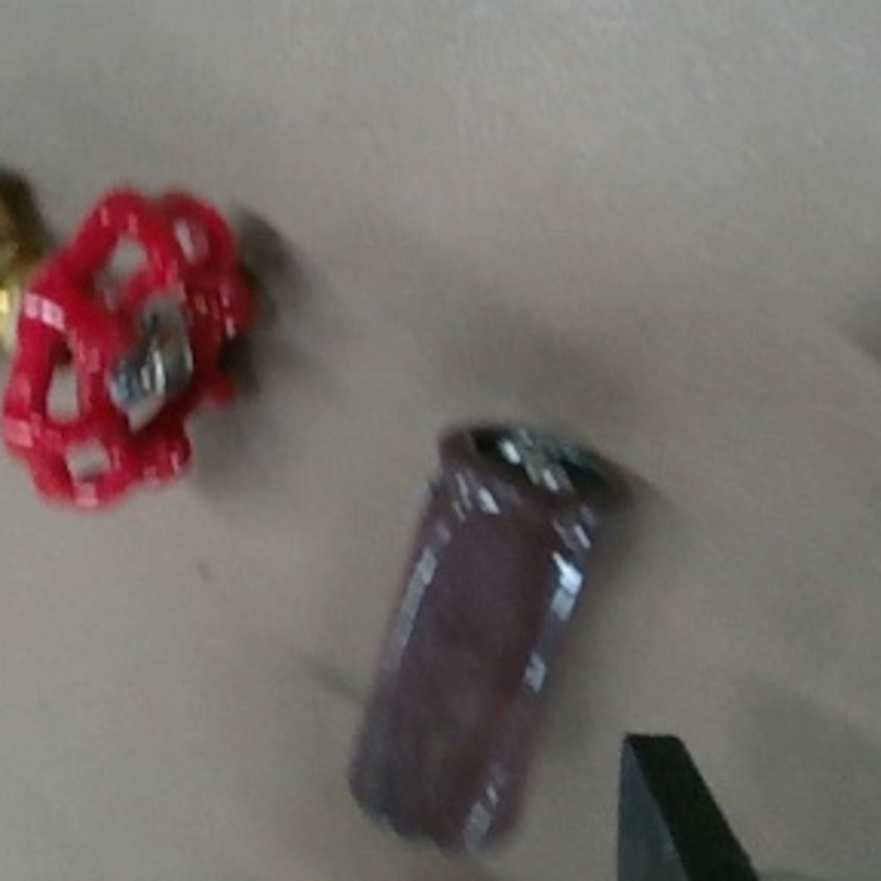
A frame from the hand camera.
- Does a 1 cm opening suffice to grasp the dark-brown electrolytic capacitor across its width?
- Nope
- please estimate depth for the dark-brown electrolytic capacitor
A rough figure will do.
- ~17 cm
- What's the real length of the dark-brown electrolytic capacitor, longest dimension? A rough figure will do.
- ~7 cm
